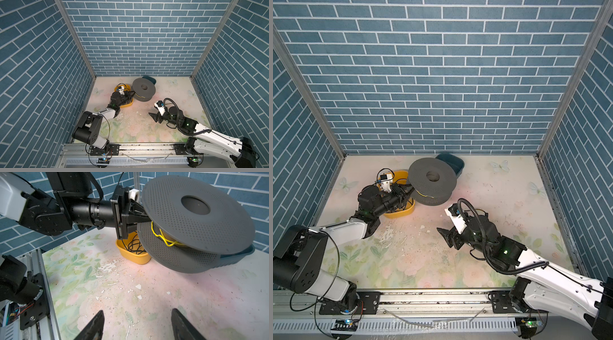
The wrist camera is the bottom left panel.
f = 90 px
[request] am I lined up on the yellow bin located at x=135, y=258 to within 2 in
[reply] No
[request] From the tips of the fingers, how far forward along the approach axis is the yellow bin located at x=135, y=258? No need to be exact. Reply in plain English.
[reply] Approx. 10 in.
